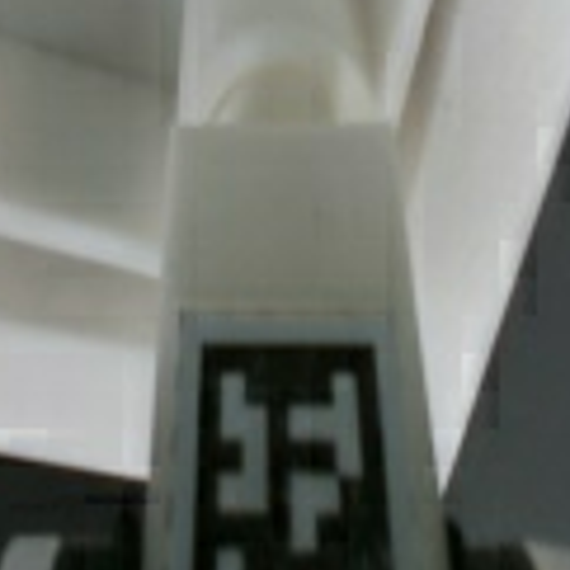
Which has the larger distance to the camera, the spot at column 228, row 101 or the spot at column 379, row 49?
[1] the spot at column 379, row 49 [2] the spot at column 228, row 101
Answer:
[1] the spot at column 379, row 49
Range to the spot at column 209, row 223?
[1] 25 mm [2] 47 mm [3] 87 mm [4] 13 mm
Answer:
[3] 87 mm
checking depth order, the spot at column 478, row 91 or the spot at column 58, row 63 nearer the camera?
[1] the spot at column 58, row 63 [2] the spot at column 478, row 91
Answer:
[2] the spot at column 478, row 91
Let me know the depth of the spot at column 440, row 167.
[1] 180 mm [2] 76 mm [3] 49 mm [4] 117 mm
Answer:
[4] 117 mm
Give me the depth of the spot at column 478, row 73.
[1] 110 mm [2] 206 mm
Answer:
[1] 110 mm
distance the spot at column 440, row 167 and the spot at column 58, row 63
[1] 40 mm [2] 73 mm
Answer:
[2] 73 mm
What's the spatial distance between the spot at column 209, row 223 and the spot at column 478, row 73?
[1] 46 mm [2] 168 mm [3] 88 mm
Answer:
[1] 46 mm
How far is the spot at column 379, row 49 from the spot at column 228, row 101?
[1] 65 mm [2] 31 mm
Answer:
[2] 31 mm
